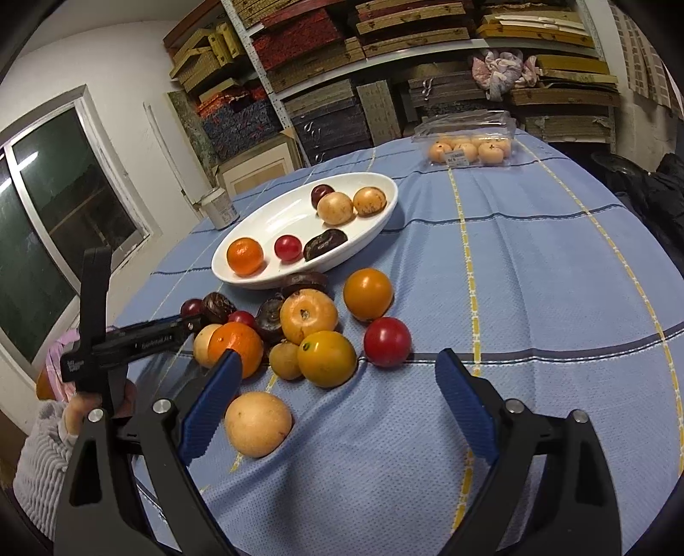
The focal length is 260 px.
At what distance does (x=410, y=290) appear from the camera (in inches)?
8.33

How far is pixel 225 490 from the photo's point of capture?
12.6 centimetres

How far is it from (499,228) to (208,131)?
187.8cm

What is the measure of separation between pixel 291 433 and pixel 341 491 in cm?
5.0

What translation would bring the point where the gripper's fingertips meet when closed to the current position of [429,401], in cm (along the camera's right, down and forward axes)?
(5.3, 3.5, 0.9)

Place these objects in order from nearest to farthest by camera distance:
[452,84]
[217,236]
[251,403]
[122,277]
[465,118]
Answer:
1. [251,403]
2. [465,118]
3. [217,236]
4. [452,84]
5. [122,277]

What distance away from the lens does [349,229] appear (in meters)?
0.31

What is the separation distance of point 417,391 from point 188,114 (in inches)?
77.15

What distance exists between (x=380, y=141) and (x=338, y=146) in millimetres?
234

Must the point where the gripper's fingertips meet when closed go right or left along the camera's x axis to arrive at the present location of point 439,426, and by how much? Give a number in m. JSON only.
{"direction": "right", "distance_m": 0.056}

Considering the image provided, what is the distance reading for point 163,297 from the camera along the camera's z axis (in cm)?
40.5

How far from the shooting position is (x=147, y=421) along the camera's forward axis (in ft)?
0.19

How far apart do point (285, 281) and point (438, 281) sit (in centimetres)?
12.9

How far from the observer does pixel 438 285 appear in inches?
7.99

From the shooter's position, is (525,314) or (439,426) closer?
(439,426)

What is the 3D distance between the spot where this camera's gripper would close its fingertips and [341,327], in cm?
8.0

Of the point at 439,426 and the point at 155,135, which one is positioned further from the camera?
the point at 155,135

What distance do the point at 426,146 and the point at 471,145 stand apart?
8.7 cm

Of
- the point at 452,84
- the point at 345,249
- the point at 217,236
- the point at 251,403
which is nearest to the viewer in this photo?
the point at 251,403

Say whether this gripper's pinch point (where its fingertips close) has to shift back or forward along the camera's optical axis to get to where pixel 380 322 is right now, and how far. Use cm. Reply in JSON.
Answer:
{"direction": "forward", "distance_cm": 3.3}

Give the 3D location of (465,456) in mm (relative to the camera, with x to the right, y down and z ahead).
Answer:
(68, 92, 104)

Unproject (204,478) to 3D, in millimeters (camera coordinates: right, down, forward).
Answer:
(-100, 147, 136)

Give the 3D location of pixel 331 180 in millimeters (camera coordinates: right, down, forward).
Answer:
(-11, -166, 410)

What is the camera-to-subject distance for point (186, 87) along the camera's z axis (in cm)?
117.4

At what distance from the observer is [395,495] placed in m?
0.10

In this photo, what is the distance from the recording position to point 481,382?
80 millimetres

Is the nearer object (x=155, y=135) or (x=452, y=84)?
(x=452, y=84)
